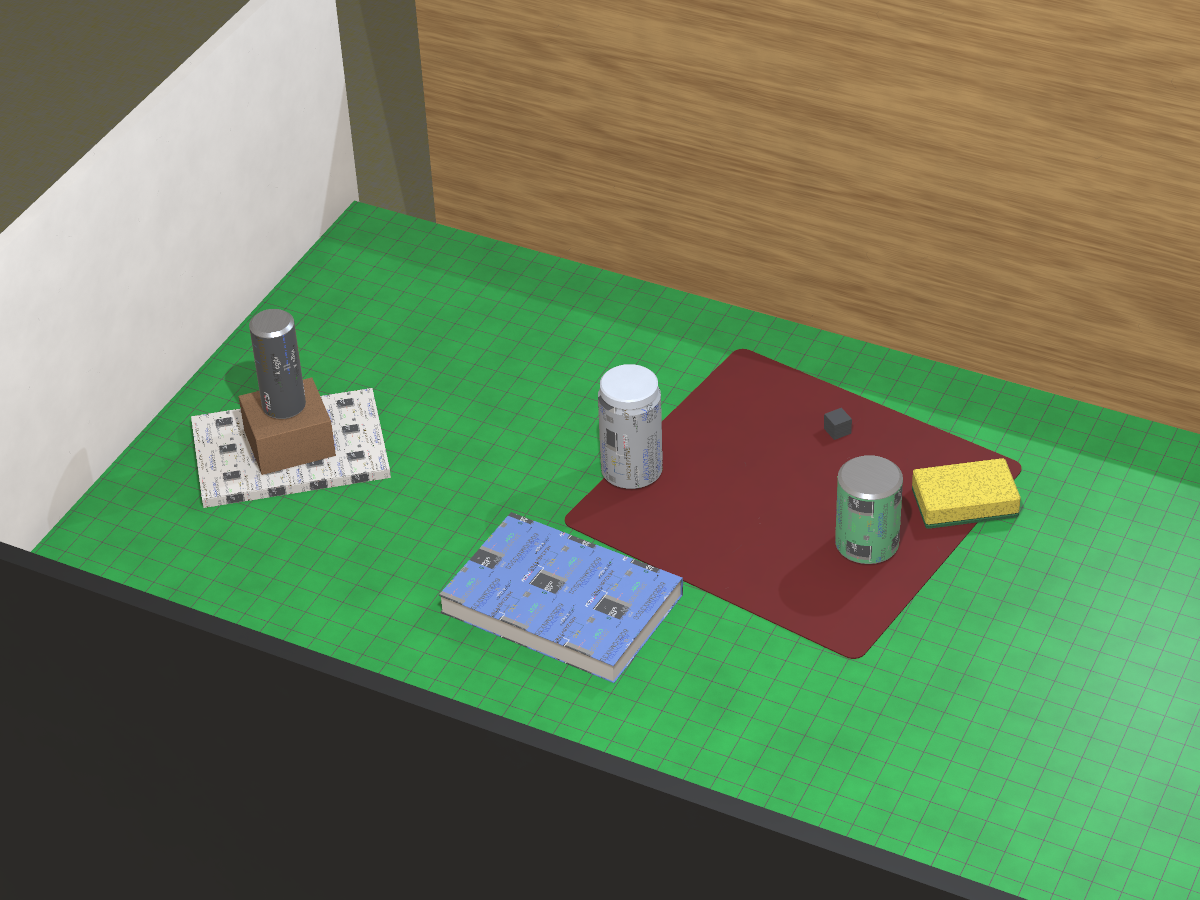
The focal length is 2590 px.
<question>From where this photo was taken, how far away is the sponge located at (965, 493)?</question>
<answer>10.0 ft</answer>
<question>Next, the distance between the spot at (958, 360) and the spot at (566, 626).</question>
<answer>3.0 ft</answer>
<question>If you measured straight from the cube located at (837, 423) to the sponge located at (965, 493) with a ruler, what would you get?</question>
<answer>0.6 ft</answer>
